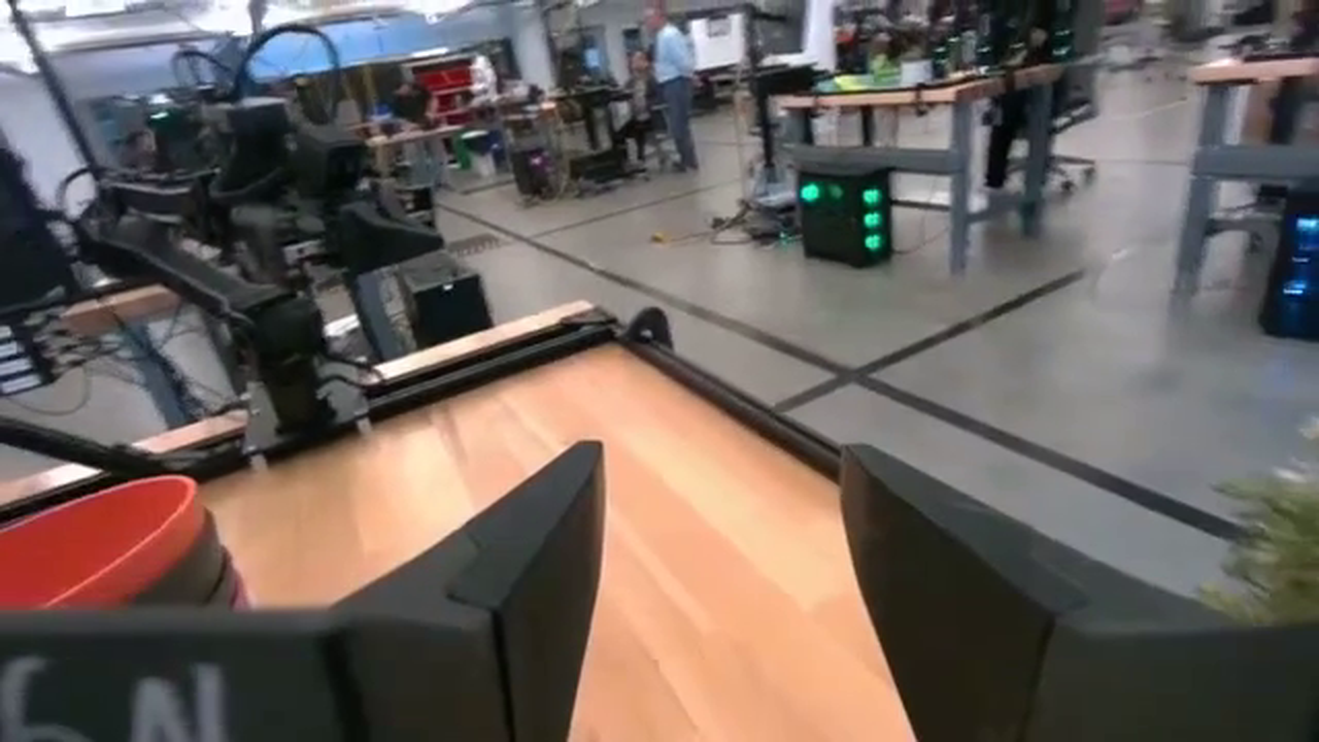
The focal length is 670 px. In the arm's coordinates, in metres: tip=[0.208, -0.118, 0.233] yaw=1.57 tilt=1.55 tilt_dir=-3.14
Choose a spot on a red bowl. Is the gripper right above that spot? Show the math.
Red bowl: at (85, 553)
Going straight down, the gripper lands: below the image
Error right in the image ~ -0.329 m
Error up in the image ~ 0.185 m
Image right, in the arm's axes = (cos(yaw), sin(yaw)) = (cos(1.57), sin(1.57)) = (0.001, 1.000)
Image up, in the arm's axes = (-sin(yaw), cos(yaw)) = (-1.000, 0.001)
Move = error right * image right + error up * image up = -0.329 * (0.001, 1.000) + 0.185 * (-1.000, 0.001) = (-0.185, -0.329) m
Target = tip + move = (0.208, -0.118) + (-0.185, -0.329) = (0.023, -0.447) m
Length of the move = sqrt((-0.185)**2 + (-0.329)**2) = 0.377 m
Lined up (within 0.02 m)? 0.377 >= 0.02, so no
